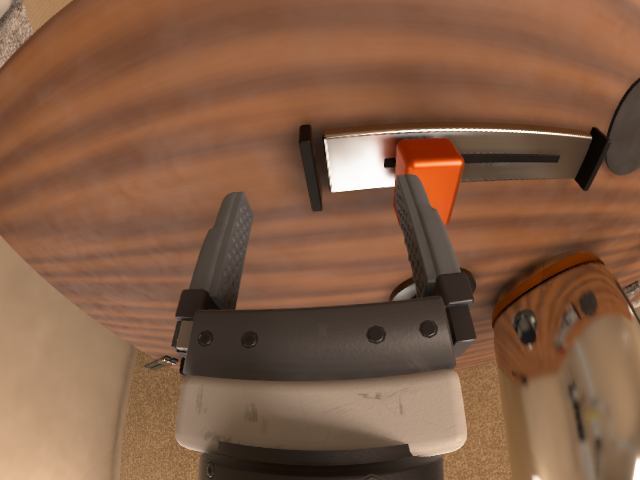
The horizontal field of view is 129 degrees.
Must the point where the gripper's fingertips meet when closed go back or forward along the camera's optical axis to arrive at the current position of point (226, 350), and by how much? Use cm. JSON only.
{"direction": "back", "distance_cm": 6.3}

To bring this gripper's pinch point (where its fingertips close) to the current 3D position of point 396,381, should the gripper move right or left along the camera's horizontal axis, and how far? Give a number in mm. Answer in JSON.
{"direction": "right", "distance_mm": 16}

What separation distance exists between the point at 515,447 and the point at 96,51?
57.2 cm

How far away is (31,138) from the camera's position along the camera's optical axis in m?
0.148

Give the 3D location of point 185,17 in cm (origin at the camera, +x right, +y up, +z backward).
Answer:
(-7.7, 12.7, -11.4)

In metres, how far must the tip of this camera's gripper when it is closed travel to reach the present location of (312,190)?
0.063

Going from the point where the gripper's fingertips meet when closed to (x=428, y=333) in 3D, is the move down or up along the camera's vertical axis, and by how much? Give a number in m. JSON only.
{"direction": "down", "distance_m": 0.043}

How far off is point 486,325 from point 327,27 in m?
0.560

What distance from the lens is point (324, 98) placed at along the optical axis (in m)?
0.163

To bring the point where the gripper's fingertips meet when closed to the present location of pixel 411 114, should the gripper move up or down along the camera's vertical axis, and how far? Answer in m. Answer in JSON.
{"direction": "up", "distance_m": 0.063}

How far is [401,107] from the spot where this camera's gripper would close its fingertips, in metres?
0.093

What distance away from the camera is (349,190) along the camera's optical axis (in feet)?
0.677

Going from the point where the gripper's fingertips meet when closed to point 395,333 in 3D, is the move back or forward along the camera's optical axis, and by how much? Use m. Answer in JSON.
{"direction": "back", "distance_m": 0.065}

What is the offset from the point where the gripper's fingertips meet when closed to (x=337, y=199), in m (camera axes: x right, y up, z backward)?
(0.014, 0.012, -0.100)

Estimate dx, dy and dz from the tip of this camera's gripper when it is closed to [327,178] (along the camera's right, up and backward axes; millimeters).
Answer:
(5, 26, -83)

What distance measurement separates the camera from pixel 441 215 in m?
0.168

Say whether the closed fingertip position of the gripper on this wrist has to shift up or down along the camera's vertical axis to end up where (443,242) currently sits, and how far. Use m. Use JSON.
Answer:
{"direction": "down", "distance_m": 0.021}

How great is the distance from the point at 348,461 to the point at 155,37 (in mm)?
207

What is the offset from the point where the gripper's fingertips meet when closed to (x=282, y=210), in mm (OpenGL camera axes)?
(-32, 4, -107)

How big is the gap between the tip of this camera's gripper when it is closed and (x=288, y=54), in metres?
0.089
